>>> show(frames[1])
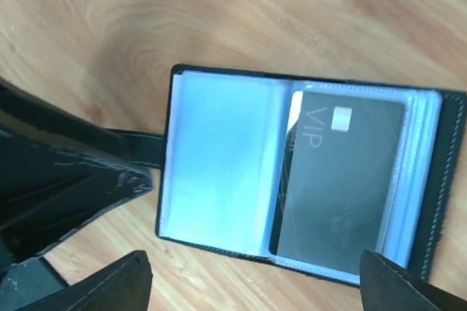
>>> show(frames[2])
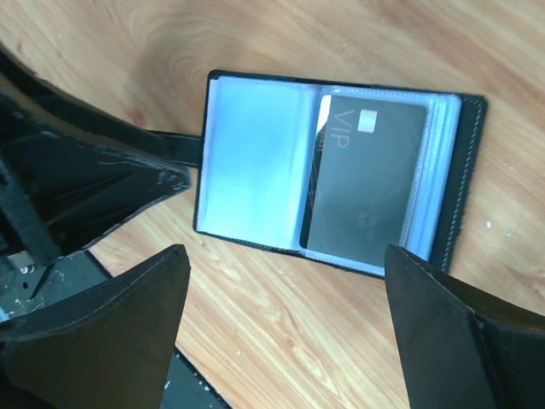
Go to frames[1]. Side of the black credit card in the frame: right.
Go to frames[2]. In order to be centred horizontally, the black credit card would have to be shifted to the left.
